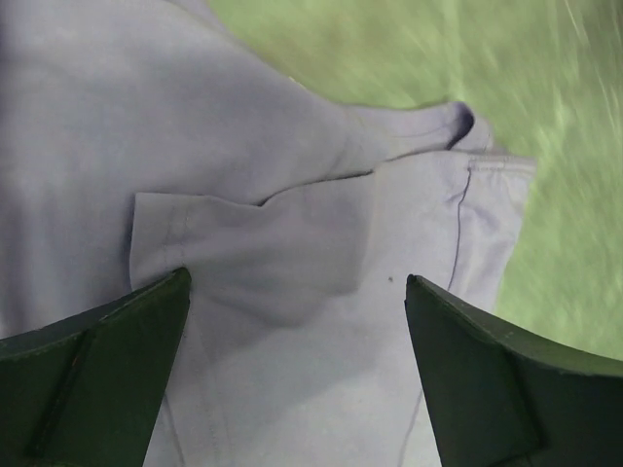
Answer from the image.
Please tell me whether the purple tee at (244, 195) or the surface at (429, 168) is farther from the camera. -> surface at (429, 168)
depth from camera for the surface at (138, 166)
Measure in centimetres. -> 14.3
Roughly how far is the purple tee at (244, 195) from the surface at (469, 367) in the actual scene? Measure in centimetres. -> 11.2
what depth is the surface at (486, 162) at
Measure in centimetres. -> 24.1
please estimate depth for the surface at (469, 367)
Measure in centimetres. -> 8.8
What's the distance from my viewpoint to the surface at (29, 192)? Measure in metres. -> 0.127
